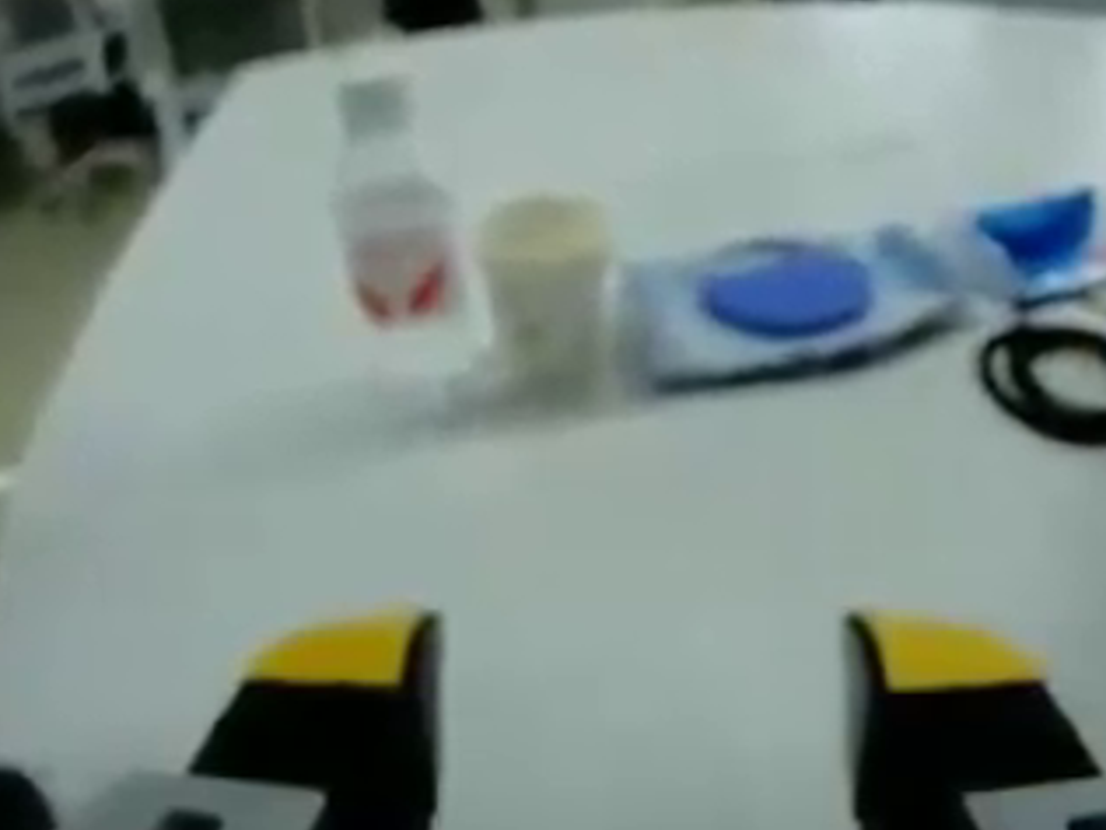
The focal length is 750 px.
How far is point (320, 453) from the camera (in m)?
0.35
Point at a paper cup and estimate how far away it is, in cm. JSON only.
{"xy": [547, 250], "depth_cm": 35.7}
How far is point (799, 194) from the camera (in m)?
0.58
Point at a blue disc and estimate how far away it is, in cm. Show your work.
Location: (771, 292)
Edges: (701, 290), (873, 290)
Span in pixels = 873 − 701 = 172 px
True span ≈ 10.6 cm
Distance from the camera = focal length × true span / span in pixels = 750 × 10.6 / 172 = 46.2 cm
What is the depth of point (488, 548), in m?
0.30
